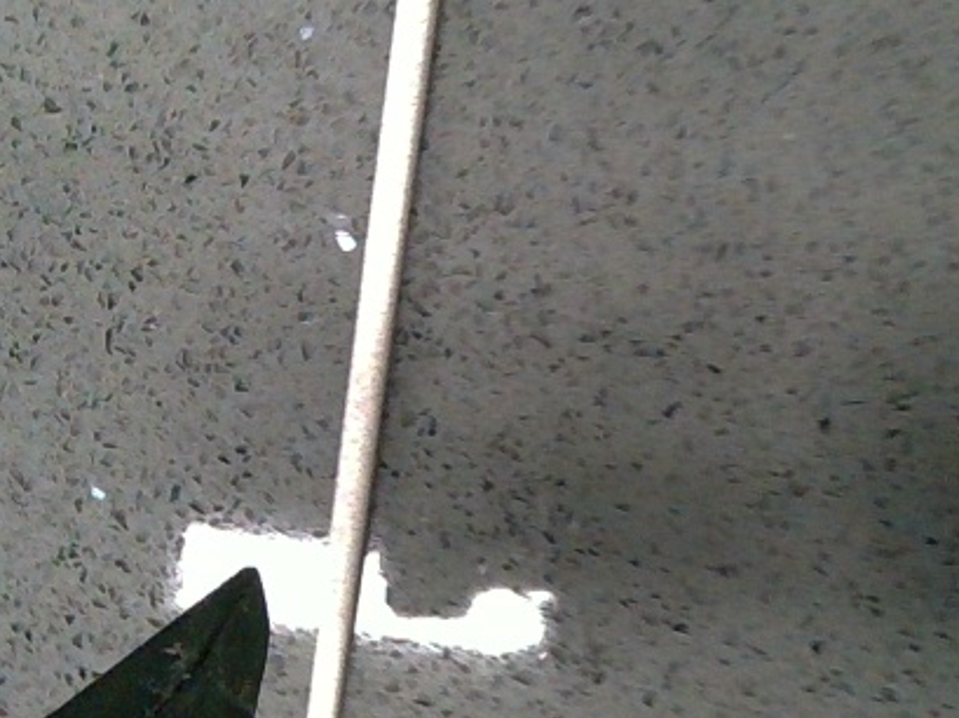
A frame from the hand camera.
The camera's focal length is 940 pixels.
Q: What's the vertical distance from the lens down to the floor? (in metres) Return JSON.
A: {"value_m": 0.175}
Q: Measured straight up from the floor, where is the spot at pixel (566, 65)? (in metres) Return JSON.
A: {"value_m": 0.000}
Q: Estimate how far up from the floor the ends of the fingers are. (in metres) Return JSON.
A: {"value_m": 0.075}
